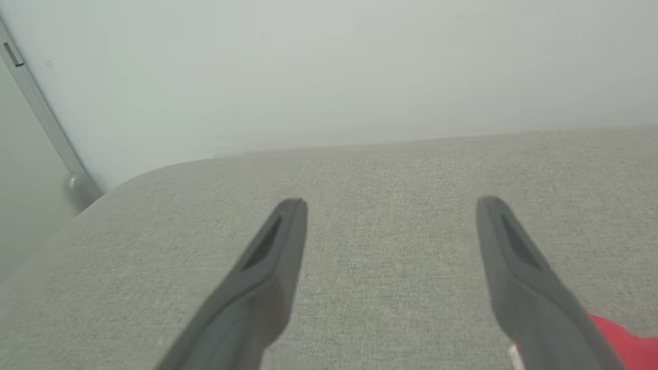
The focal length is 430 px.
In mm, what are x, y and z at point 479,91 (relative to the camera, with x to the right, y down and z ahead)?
(216, -136, 591)

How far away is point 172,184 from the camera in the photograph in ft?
1.57

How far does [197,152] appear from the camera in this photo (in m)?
0.79

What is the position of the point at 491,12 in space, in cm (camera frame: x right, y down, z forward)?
(21.1, -22.7, 53.0)

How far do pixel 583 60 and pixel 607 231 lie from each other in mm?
374

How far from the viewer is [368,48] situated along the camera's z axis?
1.976 feet

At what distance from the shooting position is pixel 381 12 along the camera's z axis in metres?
0.57

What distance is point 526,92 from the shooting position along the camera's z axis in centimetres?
57.4

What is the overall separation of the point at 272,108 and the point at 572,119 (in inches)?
18.04

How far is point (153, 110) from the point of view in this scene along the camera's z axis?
763mm

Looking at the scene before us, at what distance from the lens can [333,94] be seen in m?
0.66

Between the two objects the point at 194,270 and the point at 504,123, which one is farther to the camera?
the point at 504,123

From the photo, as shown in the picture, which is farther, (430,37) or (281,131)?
(281,131)

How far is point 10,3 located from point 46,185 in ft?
0.95

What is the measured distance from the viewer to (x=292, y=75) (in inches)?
25.93

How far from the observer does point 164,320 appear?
29.2 centimetres

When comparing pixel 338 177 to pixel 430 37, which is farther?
pixel 430 37

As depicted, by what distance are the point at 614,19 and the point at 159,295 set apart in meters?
0.59

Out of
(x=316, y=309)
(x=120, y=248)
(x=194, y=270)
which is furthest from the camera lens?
(x=120, y=248)

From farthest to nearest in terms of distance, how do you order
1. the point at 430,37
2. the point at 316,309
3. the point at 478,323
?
the point at 430,37
the point at 316,309
the point at 478,323

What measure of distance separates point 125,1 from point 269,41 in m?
0.21

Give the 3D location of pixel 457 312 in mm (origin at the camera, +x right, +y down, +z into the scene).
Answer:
(72, 72, 236)

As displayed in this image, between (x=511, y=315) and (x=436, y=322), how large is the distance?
0.17 meters
